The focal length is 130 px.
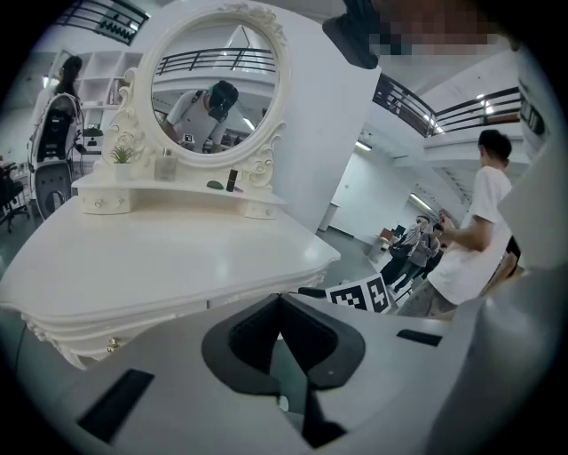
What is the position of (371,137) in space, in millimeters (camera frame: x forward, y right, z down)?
(2294, 1983, -1977)

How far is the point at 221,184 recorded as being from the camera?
43.6cm

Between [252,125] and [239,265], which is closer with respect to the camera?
[239,265]

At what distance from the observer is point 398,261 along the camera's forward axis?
7.038 ft

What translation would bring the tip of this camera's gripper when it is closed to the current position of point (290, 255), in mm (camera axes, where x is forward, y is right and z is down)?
(281, 20, 31)

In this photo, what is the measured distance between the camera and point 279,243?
0.434 m

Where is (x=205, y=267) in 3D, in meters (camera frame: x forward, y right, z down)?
(0.244, -0.152, 0.082)

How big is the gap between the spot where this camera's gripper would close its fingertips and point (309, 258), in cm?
31.5

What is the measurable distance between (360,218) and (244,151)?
3.697 meters

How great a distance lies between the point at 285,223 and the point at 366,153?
3.590m

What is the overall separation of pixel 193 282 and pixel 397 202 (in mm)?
4540

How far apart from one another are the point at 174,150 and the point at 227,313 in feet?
1.609

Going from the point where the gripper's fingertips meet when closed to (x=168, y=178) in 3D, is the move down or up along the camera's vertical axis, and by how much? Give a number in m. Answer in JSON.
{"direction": "up", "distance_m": 0.202}

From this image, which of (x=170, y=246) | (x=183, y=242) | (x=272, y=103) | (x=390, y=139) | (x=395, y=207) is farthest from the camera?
(x=395, y=207)

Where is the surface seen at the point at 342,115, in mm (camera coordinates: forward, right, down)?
(658, 384, -700)

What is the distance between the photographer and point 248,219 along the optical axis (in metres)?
0.507

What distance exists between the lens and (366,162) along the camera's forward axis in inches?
113.39

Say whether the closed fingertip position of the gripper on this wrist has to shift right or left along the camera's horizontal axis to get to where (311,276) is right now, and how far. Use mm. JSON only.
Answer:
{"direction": "right", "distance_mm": 81}

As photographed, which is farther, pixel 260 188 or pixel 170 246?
pixel 260 188

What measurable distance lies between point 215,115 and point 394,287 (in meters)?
3.667

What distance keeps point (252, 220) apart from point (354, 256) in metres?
2.883

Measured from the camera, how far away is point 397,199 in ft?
9.977

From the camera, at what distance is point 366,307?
15.7 centimetres

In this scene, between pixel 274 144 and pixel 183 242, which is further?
pixel 274 144

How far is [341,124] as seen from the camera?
2.239 feet

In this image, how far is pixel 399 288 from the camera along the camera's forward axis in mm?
2139

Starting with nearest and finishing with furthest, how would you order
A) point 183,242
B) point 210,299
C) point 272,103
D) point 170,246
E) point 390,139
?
1. point 210,299
2. point 170,246
3. point 183,242
4. point 272,103
5. point 390,139
